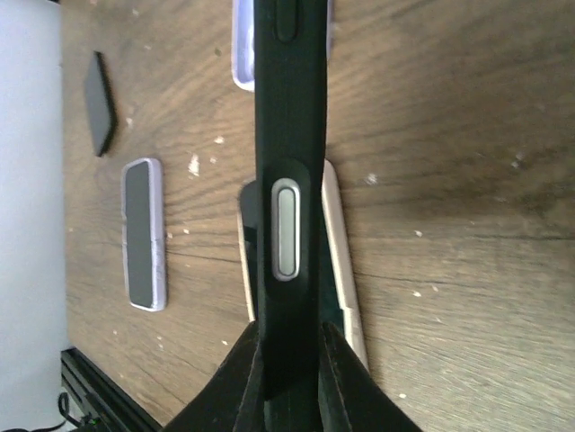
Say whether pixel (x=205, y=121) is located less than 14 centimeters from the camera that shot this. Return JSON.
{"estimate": false}
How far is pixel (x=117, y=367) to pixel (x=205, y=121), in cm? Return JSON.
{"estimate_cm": 35.9}
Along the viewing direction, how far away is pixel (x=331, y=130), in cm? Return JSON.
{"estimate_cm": 19.1}
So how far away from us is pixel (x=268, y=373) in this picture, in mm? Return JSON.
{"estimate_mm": 69}
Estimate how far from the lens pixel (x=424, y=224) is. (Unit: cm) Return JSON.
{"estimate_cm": 15.4}
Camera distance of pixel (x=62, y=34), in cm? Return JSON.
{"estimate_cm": 65.6}
